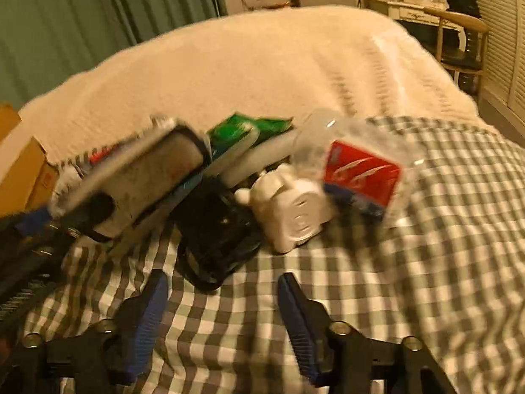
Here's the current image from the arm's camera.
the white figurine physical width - 5 cm
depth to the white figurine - 16 cm
